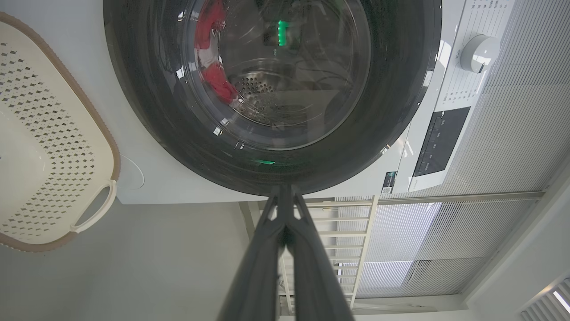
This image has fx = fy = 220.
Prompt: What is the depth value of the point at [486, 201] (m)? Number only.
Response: 1.776

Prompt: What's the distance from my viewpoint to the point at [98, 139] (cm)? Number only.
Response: 39.9

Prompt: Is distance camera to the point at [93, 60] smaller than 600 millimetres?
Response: yes

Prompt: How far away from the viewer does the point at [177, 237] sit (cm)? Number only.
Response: 85.1

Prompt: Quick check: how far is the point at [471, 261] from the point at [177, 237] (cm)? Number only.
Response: 300.3

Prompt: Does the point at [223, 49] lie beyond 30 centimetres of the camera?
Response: yes

